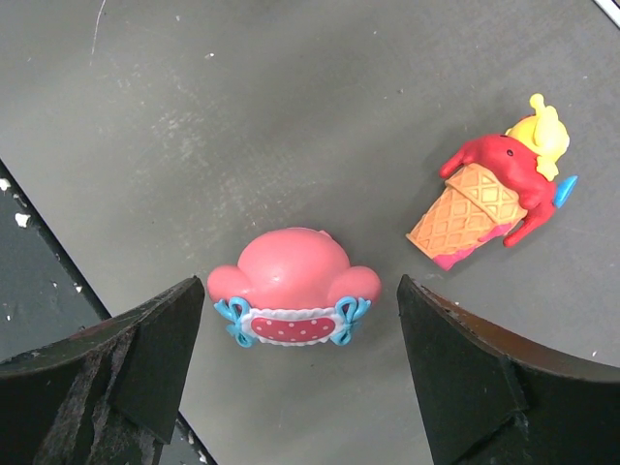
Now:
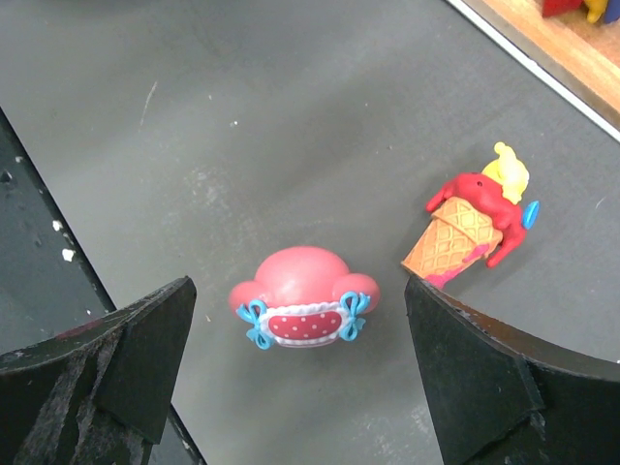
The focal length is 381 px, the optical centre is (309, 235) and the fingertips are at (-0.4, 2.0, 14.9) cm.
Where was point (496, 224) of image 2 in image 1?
[523, 202]
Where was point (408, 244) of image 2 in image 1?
[415, 212]
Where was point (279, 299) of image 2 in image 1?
[265, 299]
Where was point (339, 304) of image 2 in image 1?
[334, 310]
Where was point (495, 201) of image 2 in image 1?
[526, 177]
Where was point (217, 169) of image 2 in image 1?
[191, 115]
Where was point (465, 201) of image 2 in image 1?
[489, 172]
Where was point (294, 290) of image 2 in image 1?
[282, 290]
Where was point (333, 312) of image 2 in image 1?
[326, 318]
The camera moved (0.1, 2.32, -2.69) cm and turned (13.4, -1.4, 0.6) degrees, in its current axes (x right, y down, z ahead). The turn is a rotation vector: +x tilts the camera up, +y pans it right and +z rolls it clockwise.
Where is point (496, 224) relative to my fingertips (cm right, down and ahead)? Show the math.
In image 1: (523, 202)
Lens distortion: small
Without the rotation = (523, 202) rotated by (-13.4, 1.4, -0.6) degrees = (537, 289)
Shift in y = 289 - 224 = 65 px
Pixels from centre = 289 - 235 = 54 px
Depth = (focal length * move down - pixels from centre * move ahead) / shift = (381 * 2.32 - 54 * (-2.69)) / 65 = (883.92 - (-145.26)) / 65 = 1029.18 / 65 = 15.8 cm
Right of the camera = (x - centre x) * depth / focal length = (496 - 309) * 15.8 / 381 = 7.8 cm
Down from the camera = (y - centre y) * depth / focal length = (224 - 235) * 15.8 / 381 = -0.5 cm
From the fingertips = (right, down, depth) - fingertips = (7.8, -0.5, 15.8) - (-0.4, 2.0, 14.9) = (8.2, -2.5, 0.9) cm
Would closing now pinch that exact spot? no
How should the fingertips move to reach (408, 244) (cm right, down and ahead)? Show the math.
In image 1: (415, 212)
Lens distortion: small
Without the rotation = (415, 212) rotated by (-13.4, 1.4, -0.6) degrees = (427, 301)
Shift in y = 301 - 244 = 57 px
Pixels from centre = 301 - 235 = 66 px
Depth = (focal length * move down - pixels from centre * move ahead) / shift = (381 * 2.32 - 66 * (-2.69)) / 57 = (883.92 - (-177.54)) / 57 = 1061.46 / 57 = 18.6 cm
Right of the camera = (x - centre x) * depth / focal length = (408 - 309) * 18.6 / 381 = 4.8 cm
Down from the camera = (y - centre y) * depth / focal length = (244 - 235) * 18.6 / 381 = 0.4 cm
From the fingertips = (right, down, depth) - fingertips = (4.8, 0.4, 18.6) - (-0.4, 2.0, 14.9) = (5.2, -1.6, 3.7) cm
Would closing now pinch that exact spot? no
